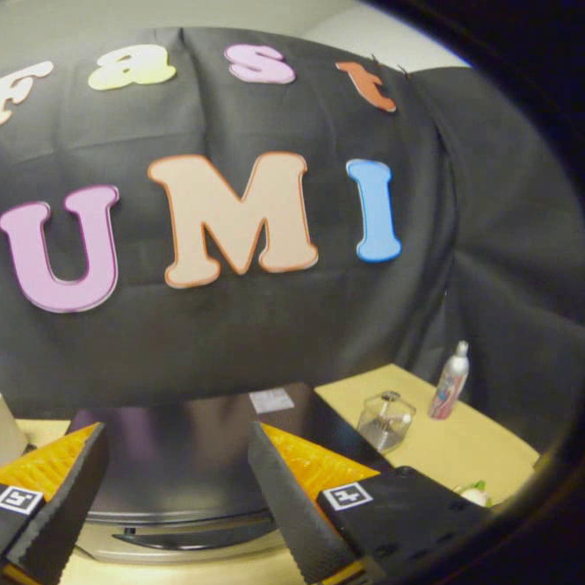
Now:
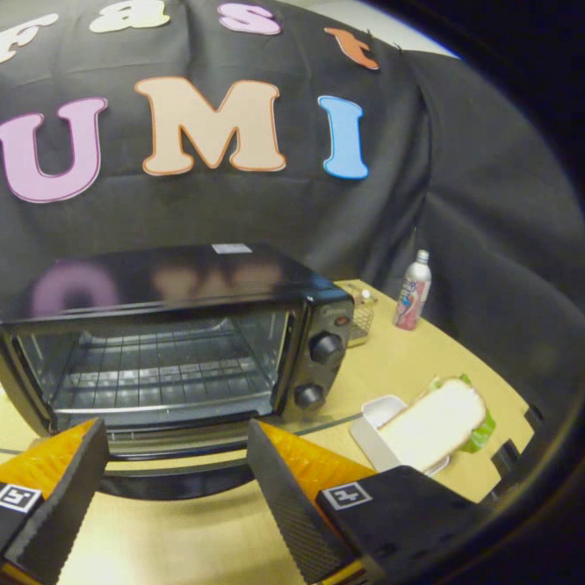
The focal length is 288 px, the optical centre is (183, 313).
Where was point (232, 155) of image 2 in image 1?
[261, 255]
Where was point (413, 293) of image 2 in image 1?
[450, 388]
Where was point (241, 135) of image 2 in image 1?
[269, 228]
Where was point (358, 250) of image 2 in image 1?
[393, 336]
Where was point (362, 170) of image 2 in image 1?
[395, 248]
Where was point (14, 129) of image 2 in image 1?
[20, 221]
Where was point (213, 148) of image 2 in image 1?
[240, 248]
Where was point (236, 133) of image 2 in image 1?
[264, 225]
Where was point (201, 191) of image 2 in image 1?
[229, 298]
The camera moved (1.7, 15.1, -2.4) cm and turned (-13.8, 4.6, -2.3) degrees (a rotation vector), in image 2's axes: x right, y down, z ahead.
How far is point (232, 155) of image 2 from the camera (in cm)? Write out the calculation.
In image 1: (261, 255)
Lens distortion: too large to triangulate
Estimated depth: about 58.6 cm
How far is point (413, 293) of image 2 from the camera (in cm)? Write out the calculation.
In image 1: (450, 388)
Lens distortion: too large to triangulate
Estimated depth: about 49.0 cm
